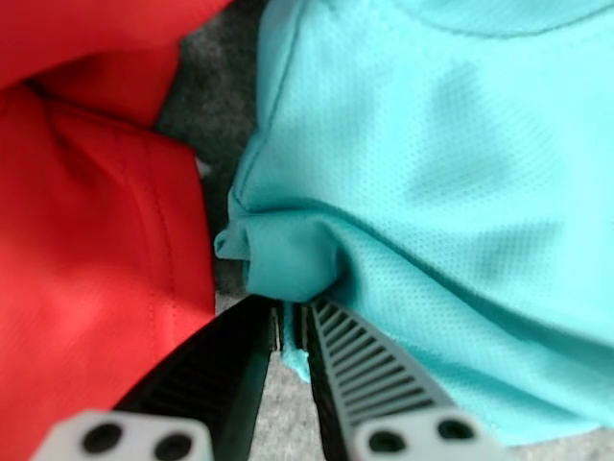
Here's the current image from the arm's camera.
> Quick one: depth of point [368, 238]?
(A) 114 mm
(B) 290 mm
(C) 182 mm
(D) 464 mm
A
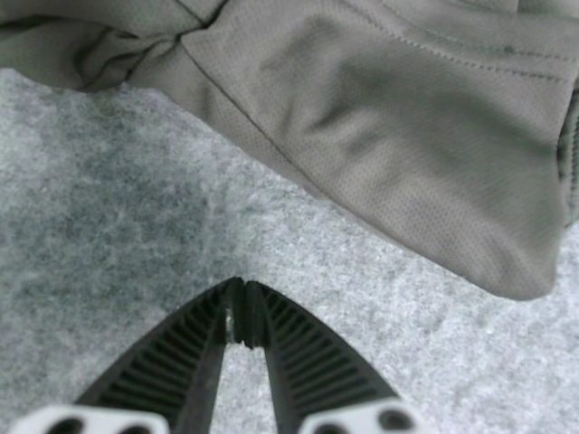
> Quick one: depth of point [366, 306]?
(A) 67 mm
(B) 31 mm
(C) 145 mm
C
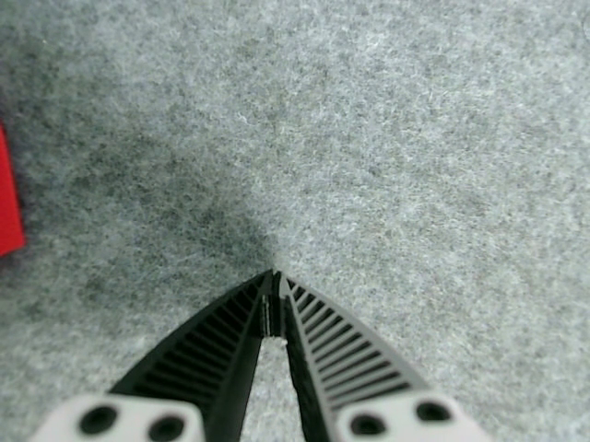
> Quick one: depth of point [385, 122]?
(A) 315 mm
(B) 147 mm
B
